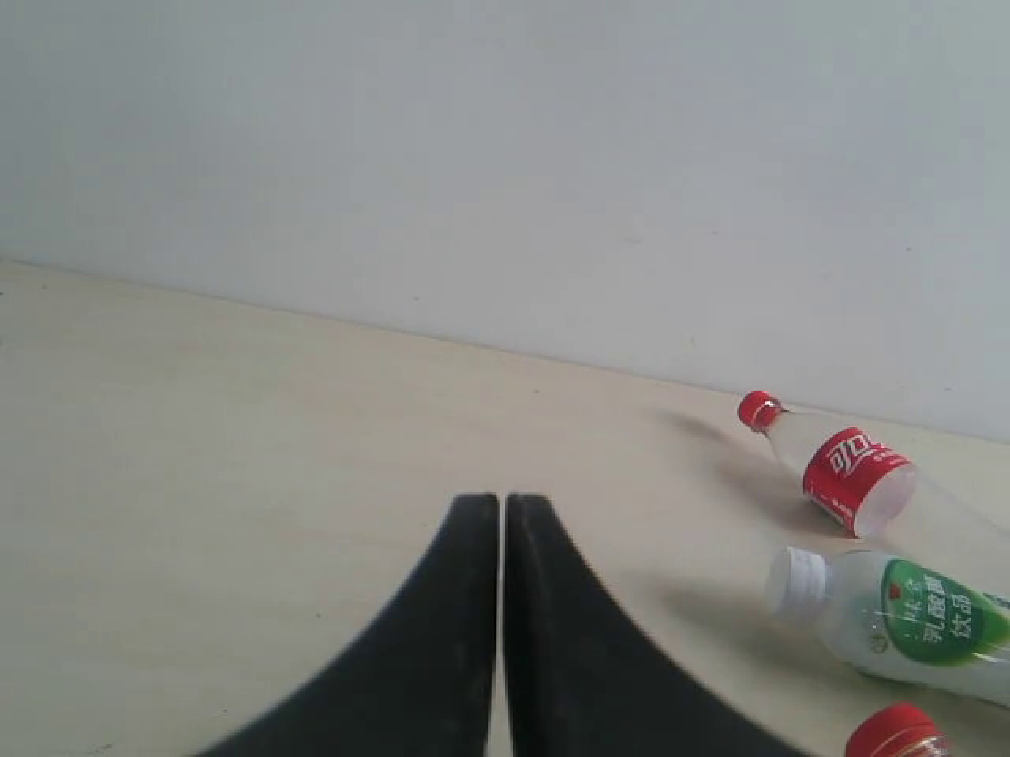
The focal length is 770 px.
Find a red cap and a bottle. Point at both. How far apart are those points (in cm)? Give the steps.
Red cap: at (900, 726), depth ≈ 32.8 cm
Bottle: at (886, 614), depth ≈ 38.0 cm
Offset across the image ≈ 3.5 cm
Depth offset = 38.0 - 32.8 = 5.2 cm
Straight-line distance = sqrt(offset across the image^2 + depth offset^2) = sqrt(3.5^2 + 5.2^2) = 6.3 cm
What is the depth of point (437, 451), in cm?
53.7
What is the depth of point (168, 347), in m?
0.590
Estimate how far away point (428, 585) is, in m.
0.088
